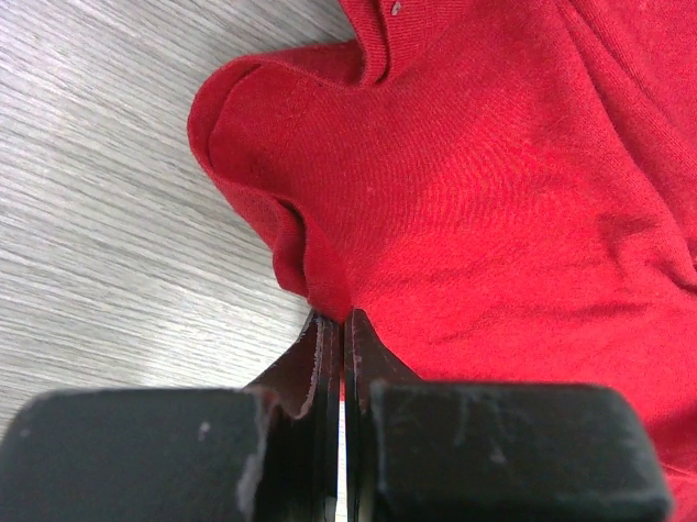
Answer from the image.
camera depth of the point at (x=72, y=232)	14.2 centimetres
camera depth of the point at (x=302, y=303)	17.5 centimetres
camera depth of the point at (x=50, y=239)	14.2 centimetres
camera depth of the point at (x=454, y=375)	20.8 centimetres
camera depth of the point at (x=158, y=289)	15.8 centimetres
